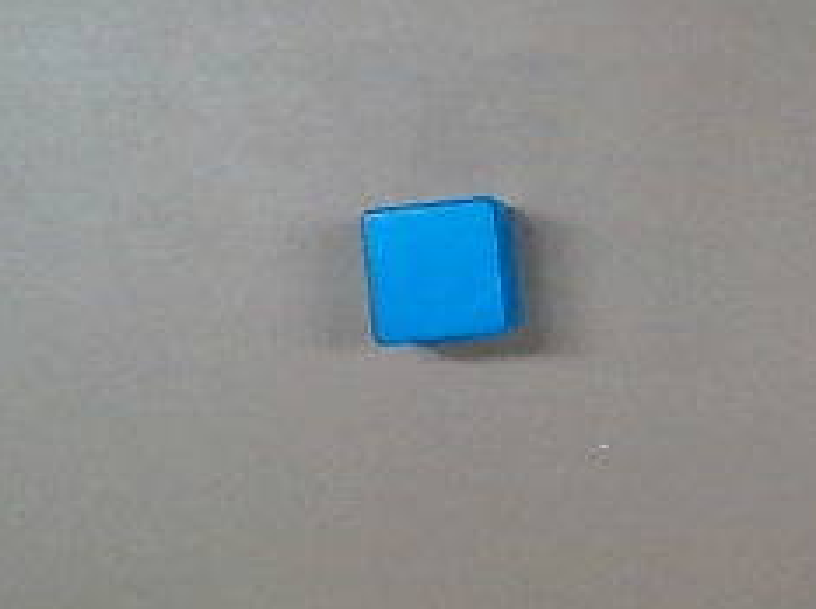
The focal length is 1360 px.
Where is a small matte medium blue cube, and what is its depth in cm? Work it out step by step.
Position in the image: (439, 260)
Edges: (369, 278), (515, 264)
Apparent size = sqrt((515 - 369)**2 + (278 - 264)**2) = 147 px
Actual size ~ 5.3 cm
Depth = focal length * actual size / apparent size = 1360 * 5.3 / 147 = 49.0 cm
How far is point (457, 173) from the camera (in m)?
0.535
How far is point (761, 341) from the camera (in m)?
0.531
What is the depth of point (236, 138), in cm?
54.0
